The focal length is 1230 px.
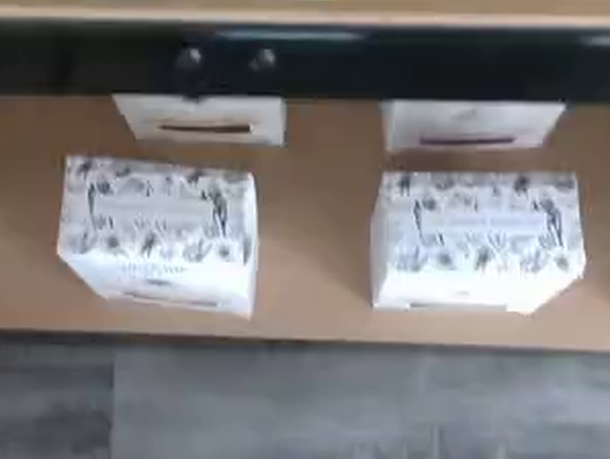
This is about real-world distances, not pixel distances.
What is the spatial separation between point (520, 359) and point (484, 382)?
0.116ft

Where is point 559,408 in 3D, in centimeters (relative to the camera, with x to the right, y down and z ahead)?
(20.4, 14.3, 101.5)

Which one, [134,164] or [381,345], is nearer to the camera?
[134,164]

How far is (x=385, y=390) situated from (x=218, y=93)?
674mm

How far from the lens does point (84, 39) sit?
13.23 inches

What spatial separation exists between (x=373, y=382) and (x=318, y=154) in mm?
192

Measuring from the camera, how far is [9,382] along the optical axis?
3.350ft

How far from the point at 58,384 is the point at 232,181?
32.3cm

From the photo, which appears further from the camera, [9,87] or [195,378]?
[195,378]

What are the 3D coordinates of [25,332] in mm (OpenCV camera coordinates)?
(-235, 87, 1030)

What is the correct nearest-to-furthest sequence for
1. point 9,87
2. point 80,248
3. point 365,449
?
point 9,87 → point 80,248 → point 365,449

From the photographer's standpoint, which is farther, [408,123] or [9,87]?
[408,123]

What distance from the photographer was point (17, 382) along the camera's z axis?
1.021 meters

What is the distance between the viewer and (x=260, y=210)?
98.2cm

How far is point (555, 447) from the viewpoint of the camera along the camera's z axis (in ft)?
3.307

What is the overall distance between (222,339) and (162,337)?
50mm

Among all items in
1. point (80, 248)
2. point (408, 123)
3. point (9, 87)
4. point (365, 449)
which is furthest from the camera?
point (365, 449)

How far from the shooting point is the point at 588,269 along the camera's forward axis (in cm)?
96.9

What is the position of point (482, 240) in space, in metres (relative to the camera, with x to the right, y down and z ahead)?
(0.111, 0.007, 0.784)

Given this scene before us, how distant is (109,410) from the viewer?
1.016m

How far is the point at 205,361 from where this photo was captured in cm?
102.5

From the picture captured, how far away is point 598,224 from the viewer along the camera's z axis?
0.976 m

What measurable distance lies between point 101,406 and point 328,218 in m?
0.245
